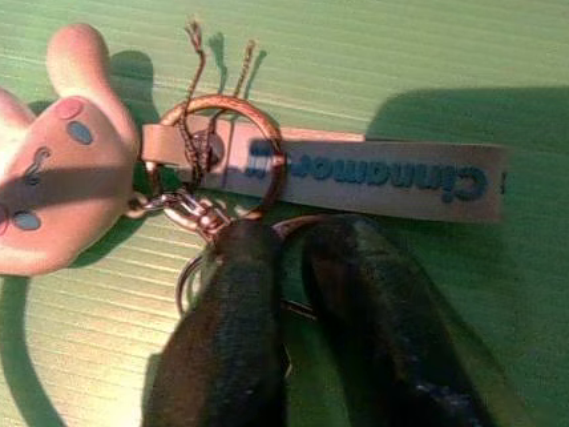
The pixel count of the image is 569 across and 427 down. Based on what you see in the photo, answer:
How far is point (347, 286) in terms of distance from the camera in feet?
0.250

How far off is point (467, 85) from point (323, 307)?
6.3 centimetres

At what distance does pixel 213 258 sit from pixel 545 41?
0.280 feet

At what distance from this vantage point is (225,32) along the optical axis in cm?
12.3

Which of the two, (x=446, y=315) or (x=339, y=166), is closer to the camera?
(x=446, y=315)

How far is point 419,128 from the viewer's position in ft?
0.376

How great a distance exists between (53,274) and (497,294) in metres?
0.091

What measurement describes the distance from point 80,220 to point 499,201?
0.256 feet

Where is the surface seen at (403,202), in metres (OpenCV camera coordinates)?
(0.023, -0.002, 0.105)

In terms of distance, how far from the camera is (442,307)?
7.5cm

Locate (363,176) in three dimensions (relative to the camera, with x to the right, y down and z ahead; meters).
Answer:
(0.016, -0.007, 0.107)

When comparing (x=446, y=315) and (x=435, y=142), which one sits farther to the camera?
(x=435, y=142)

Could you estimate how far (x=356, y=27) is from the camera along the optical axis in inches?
4.78

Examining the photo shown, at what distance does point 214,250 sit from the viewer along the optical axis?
97 millimetres

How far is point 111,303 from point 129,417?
0.076ft

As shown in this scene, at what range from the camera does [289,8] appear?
0.123 m

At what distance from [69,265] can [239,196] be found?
0.127 ft

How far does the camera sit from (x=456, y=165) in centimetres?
10.3

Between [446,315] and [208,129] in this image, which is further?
[208,129]

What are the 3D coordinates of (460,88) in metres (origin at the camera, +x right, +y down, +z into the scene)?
(0.038, -0.027, 0.117)

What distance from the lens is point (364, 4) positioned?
0.402 ft
